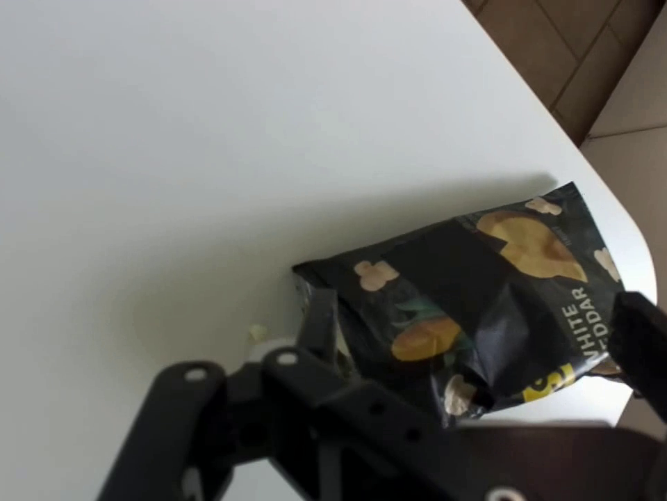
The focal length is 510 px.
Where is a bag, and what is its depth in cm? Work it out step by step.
Location: (474, 298)
Edge pixels: (441, 223), (497, 409)
Size in the image = sqrt((497 - 441)^2 + (409 - 223)^2) = 194 px
Real size: about 8.9 cm
Depth = focal length * real size / size in the image = 510 * 8.9 / 194 = 23.4 cm
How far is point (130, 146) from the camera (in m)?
0.20
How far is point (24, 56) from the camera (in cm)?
18.2
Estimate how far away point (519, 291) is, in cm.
22.3
